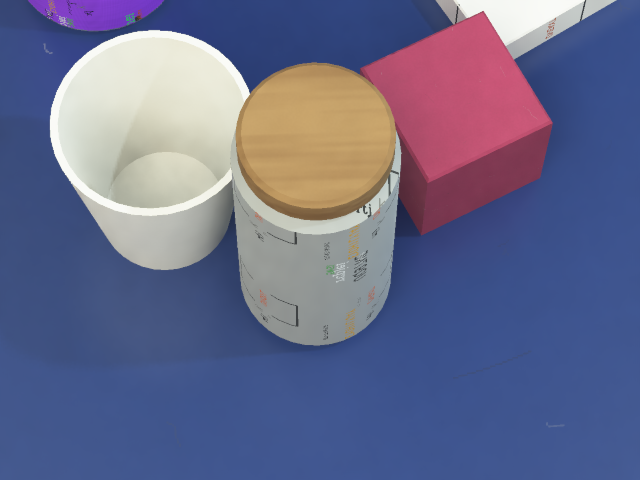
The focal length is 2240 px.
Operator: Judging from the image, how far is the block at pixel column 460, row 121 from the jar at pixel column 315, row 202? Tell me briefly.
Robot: ~12.8 cm
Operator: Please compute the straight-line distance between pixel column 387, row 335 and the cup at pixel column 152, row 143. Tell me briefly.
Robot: ~12.8 cm
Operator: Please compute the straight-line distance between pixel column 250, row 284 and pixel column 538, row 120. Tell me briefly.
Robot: Roughly 13.2 cm in a straight line.
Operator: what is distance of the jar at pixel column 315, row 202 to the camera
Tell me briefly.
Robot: The camera is 78.6 cm from the jar at pixel column 315, row 202.
